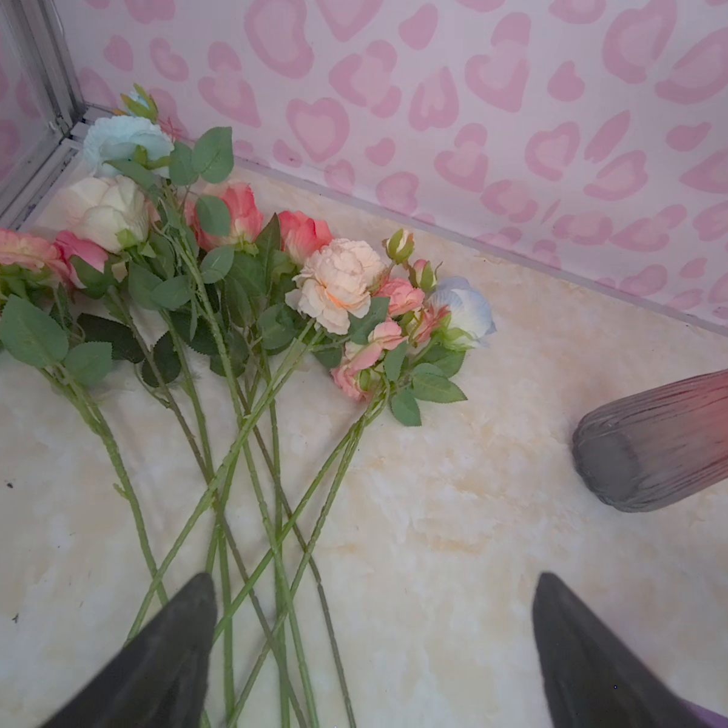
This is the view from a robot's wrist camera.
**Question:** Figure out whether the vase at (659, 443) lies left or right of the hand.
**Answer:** right

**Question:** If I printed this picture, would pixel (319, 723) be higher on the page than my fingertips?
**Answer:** no

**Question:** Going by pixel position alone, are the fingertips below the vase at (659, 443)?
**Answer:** yes

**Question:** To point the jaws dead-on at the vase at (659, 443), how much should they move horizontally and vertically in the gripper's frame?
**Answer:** 250 mm right; 125 mm down

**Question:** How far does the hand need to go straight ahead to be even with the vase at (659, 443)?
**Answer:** 217 mm

